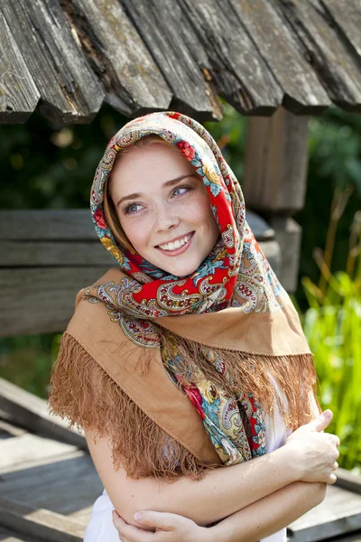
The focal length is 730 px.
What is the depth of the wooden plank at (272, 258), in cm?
343.0
